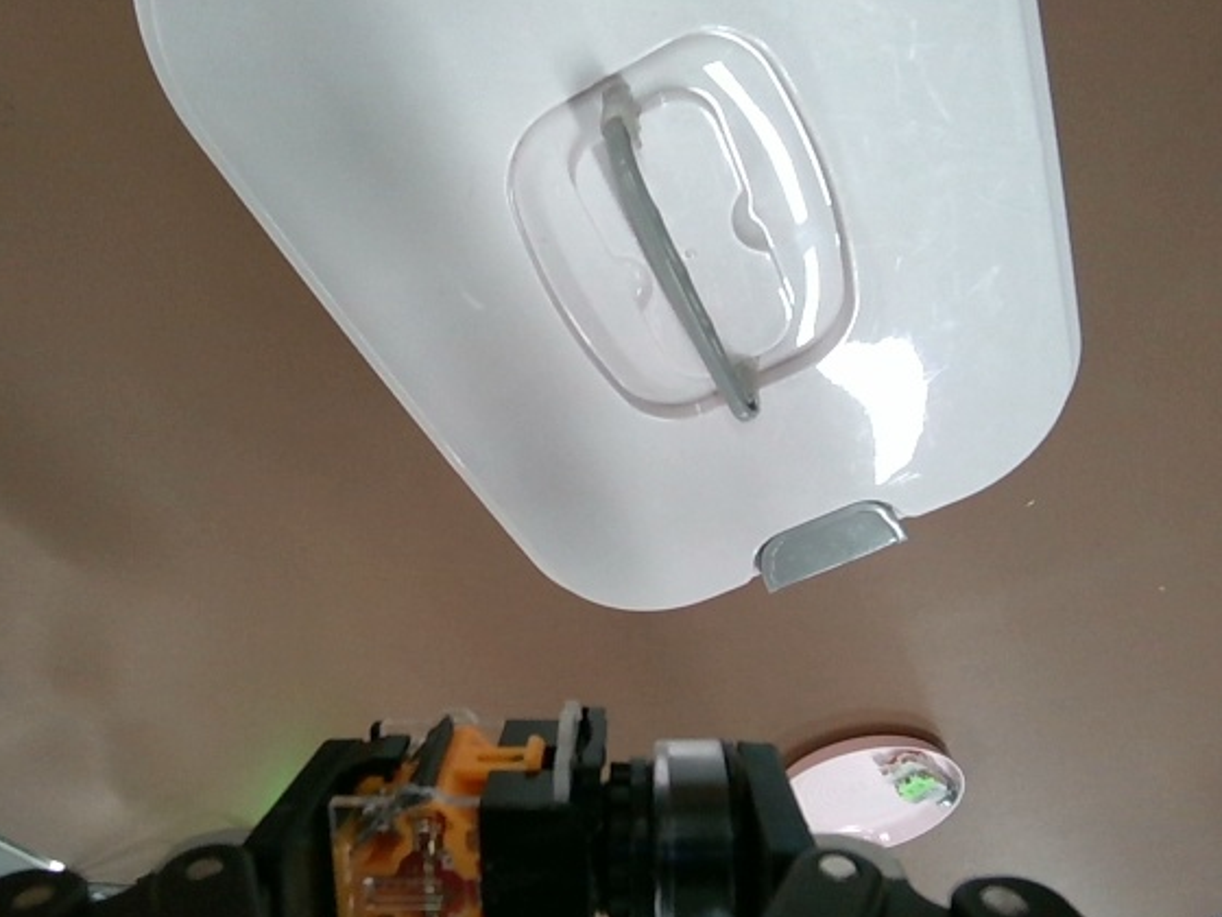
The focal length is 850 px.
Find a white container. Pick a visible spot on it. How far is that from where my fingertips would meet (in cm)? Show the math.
Where the fingertips would meet: pixel (547, 805), depth ≈ 16.4 cm
White container: pixel (839, 121), depth ≈ 26.0 cm
Forward = object depth − fingertip depth = 26.0 − 16.4 = 9.6 cm
Right of the fingertips ≈ 8.4 cm
Down from the fingertips ≈ -17.5 cm
Total distance = √(forward² + right² + down²) = √(9.6² + 8.4² + (-17.5)²) = 21.7 cm
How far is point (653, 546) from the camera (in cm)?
36.9
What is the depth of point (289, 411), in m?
0.490
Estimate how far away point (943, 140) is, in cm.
26.5
